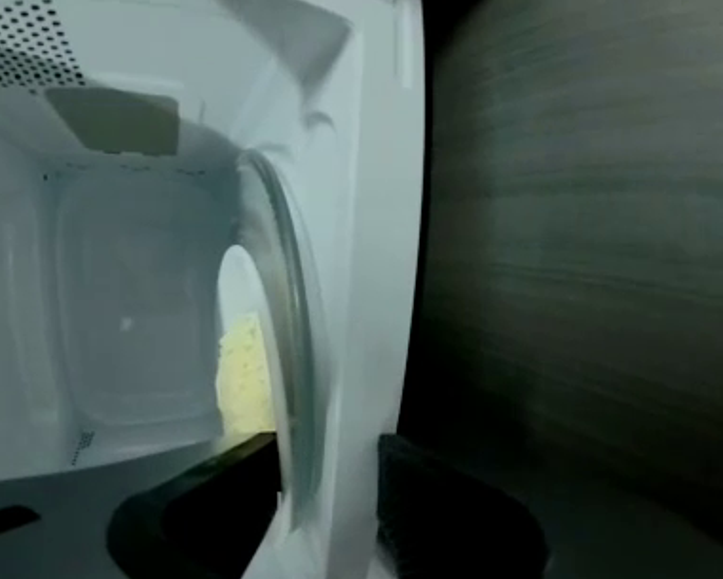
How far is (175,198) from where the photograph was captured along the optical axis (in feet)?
0.856

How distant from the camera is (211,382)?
322 mm

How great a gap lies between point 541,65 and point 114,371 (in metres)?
0.412

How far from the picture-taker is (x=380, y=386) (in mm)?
95

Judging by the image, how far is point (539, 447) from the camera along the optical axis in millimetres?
78

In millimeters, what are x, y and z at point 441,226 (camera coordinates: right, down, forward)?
(32, -25, 111)

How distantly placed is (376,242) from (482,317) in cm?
4.6

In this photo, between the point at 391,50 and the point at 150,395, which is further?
the point at 150,395

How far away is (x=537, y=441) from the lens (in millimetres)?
78

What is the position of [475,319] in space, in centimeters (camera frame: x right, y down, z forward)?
(4.1, 1.1, 10.0)

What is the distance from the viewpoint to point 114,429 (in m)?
0.240

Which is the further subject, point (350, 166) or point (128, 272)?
point (128, 272)

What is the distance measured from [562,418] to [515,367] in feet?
0.071

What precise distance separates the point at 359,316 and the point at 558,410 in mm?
68

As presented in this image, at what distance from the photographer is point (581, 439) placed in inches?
2.63

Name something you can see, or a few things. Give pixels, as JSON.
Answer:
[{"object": "plate", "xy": [279, 314]}]

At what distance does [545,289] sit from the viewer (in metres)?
0.078

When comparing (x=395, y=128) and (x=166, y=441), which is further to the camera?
(x=166, y=441)
